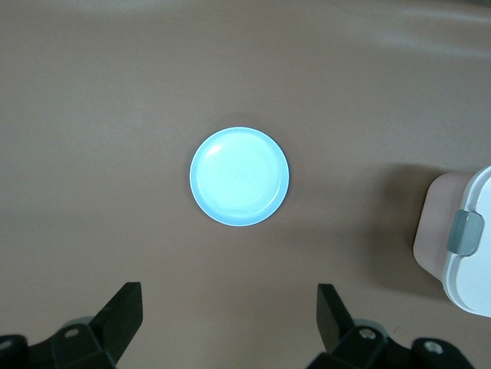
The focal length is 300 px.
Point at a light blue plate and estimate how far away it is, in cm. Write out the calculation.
Location: (239, 175)
Endpoints: (189, 176), (289, 176)
Size in the image = 289 - 189 = 100 px
Actual size ≈ 18.7 cm
Distance = focal length * actual size / size in the image = 300 * 18.7 / 100 = 56.1 cm
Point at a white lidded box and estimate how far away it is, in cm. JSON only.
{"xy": [464, 246], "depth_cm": 43.1}
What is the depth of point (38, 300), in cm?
59.6
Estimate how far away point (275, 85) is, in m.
0.560
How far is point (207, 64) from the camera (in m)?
0.555
